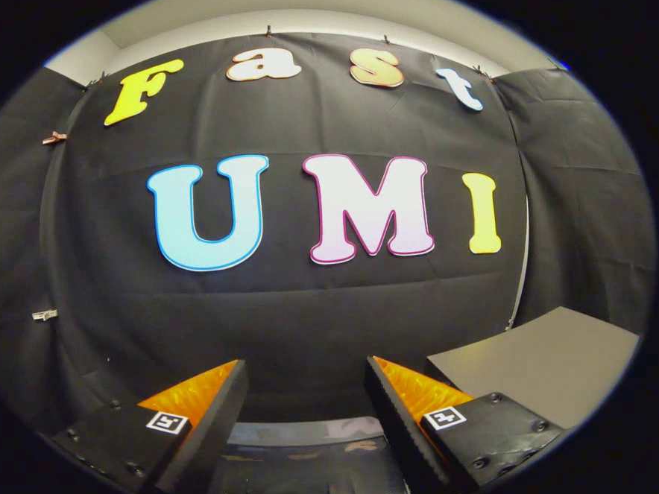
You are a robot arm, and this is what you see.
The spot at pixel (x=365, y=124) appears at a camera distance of 595 mm.
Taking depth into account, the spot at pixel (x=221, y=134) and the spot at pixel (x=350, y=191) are 367 mm apart.
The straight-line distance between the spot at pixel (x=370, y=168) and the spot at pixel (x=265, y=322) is 503 mm.
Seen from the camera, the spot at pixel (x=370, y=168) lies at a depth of 593 mm.
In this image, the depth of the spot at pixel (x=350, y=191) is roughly 579 mm.
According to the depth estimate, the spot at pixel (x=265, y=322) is 524 mm from the camera.
